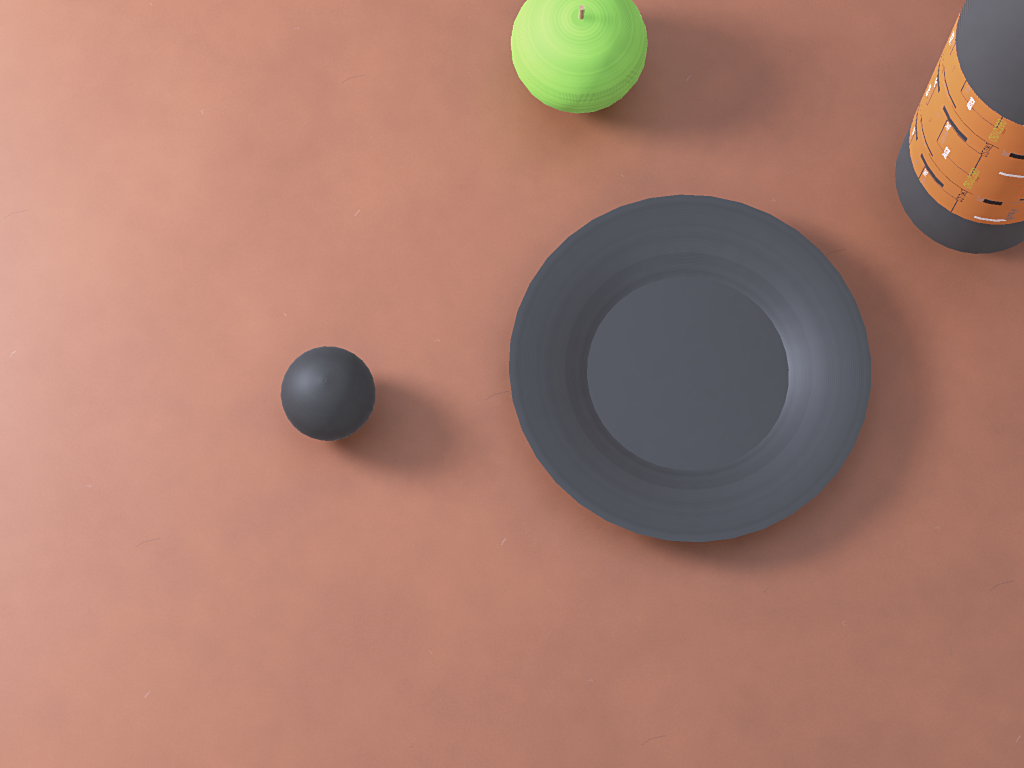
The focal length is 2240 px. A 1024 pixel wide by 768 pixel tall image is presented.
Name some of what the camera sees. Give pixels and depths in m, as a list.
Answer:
- plate (690,368): 1.032 m

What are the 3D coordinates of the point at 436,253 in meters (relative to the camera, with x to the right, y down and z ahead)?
(-0.035, -0.061, 1.052)

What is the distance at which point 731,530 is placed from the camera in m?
0.998

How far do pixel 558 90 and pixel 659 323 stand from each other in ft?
0.384

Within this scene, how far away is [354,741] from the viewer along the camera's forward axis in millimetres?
988

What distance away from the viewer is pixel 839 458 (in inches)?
39.65

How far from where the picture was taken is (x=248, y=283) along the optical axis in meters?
1.047

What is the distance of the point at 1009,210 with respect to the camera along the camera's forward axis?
996mm

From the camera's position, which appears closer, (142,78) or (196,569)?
(196,569)

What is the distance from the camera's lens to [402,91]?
107.4 centimetres

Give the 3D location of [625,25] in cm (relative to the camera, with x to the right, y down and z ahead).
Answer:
(5.2, -16.4, 102.6)

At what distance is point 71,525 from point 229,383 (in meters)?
0.096

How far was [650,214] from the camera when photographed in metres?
1.041

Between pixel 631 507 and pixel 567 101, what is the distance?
191mm

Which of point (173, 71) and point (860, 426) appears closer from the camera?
point (860, 426)

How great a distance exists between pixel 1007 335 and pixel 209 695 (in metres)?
0.401

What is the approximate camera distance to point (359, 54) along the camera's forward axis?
3.542 feet
